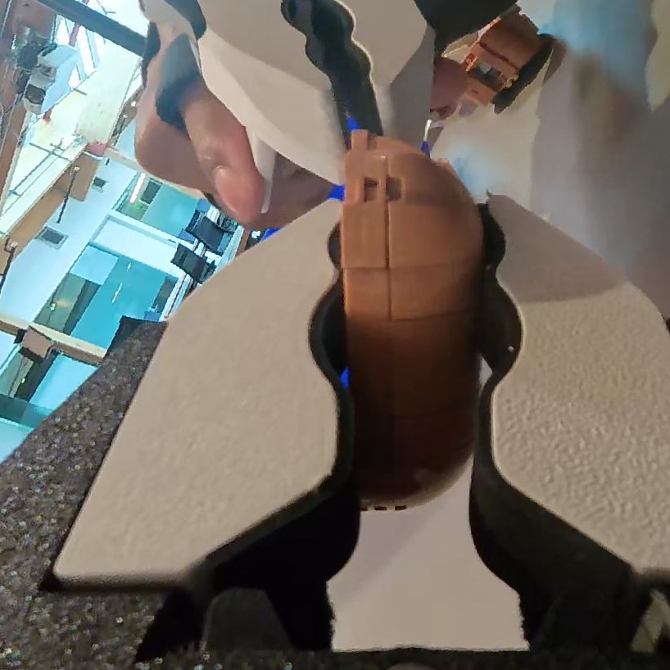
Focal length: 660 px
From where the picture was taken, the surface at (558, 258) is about 10.3 cm away.
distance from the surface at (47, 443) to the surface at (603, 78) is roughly 34.8 cm
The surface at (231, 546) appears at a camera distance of 7.0 cm.
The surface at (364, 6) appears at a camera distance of 18.1 cm.
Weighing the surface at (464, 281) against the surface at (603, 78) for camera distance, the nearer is the surface at (464, 281).
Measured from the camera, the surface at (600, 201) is 29.4 cm away.
